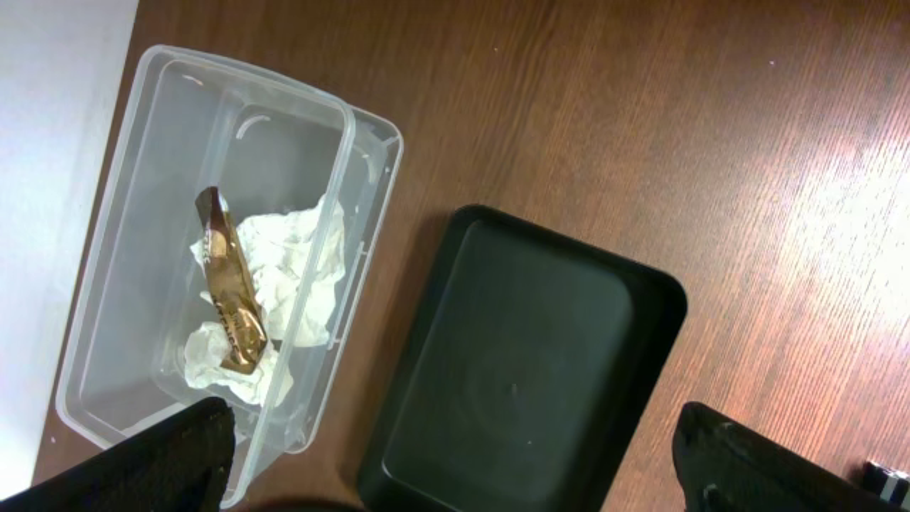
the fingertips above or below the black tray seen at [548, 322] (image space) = Below
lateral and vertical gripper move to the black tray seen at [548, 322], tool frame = Right: 79 mm, then down: 139 mm
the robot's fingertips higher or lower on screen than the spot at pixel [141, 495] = Higher
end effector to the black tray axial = 255 mm
